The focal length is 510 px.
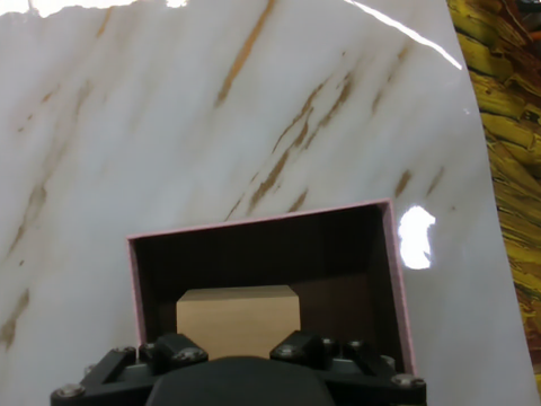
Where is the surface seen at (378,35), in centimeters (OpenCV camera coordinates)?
(7.4, -11.5, 35.3)

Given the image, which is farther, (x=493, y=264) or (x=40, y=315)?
(x=493, y=264)

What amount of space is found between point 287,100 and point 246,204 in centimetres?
7.6

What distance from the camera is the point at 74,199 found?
0.333 metres

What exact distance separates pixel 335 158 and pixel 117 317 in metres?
0.179

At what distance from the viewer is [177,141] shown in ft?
1.117

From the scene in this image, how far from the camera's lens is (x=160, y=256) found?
33.1 cm

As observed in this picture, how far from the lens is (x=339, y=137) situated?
1.143ft

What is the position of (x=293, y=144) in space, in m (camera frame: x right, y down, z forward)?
(0.016, -0.039, 0.346)

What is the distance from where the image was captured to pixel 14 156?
332 mm

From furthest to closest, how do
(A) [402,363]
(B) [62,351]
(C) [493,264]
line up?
(C) [493,264] → (B) [62,351] → (A) [402,363]

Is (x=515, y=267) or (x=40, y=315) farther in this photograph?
(x=515, y=267)

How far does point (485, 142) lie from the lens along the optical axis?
1.157 ft

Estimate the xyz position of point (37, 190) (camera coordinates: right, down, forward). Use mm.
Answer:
(-154, -9, 332)

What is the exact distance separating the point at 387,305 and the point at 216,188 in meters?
0.131

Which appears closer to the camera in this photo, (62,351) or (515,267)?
(62,351)

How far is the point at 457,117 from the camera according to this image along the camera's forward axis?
354mm

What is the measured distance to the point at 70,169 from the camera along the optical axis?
0.334 m

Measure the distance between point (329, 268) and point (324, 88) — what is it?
122 millimetres

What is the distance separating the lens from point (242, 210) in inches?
13.43

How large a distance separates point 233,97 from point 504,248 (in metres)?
0.209

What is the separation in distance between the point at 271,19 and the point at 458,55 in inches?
5.15

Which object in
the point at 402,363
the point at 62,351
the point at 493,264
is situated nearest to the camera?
the point at 402,363
